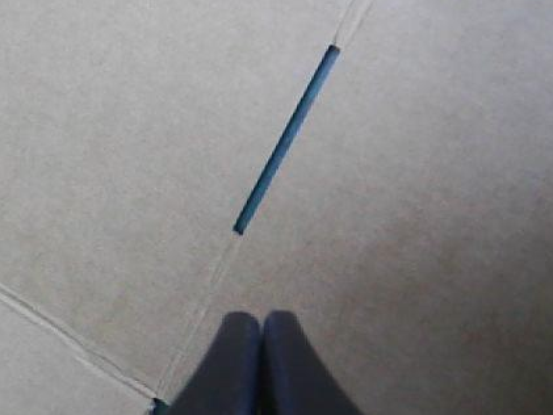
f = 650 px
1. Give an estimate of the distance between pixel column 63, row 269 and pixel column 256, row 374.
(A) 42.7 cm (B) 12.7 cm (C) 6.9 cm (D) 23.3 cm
(B)
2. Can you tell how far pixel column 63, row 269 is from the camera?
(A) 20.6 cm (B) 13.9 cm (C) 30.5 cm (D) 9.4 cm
(A)
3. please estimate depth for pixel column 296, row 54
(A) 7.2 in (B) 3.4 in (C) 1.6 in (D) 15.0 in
(A)
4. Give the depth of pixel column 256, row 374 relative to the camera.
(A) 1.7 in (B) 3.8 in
(B)
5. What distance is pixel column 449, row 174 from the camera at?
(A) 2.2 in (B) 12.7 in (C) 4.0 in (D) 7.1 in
(D)
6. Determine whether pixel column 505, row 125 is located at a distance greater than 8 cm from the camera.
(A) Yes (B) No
(A)
